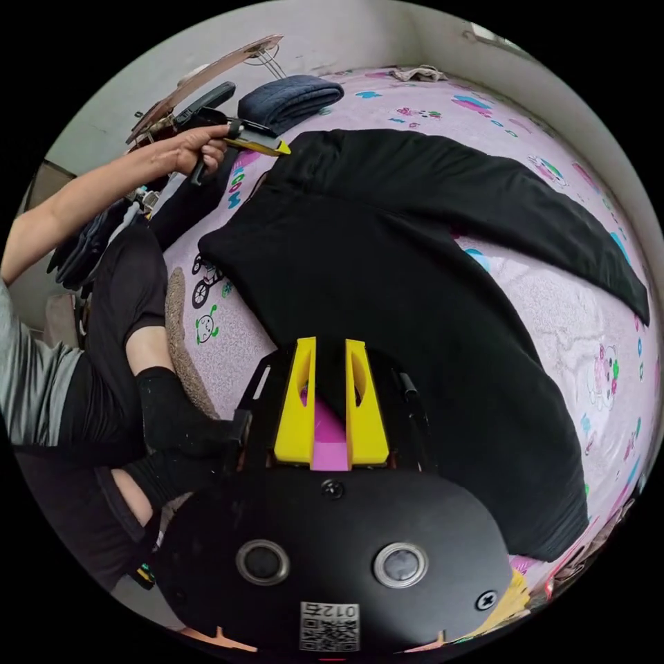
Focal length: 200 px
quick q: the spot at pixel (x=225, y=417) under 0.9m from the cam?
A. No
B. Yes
B. Yes
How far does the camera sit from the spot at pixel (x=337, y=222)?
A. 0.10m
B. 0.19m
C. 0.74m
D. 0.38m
D. 0.38m
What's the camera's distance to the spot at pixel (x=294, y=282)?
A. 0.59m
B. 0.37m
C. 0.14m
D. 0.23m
B. 0.37m
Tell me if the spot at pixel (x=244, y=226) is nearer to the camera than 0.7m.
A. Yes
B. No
A. Yes
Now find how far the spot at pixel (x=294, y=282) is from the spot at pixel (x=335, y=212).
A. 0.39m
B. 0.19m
B. 0.19m
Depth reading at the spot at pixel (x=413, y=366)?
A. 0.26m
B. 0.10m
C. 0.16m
A. 0.26m
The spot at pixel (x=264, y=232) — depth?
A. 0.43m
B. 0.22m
A. 0.43m
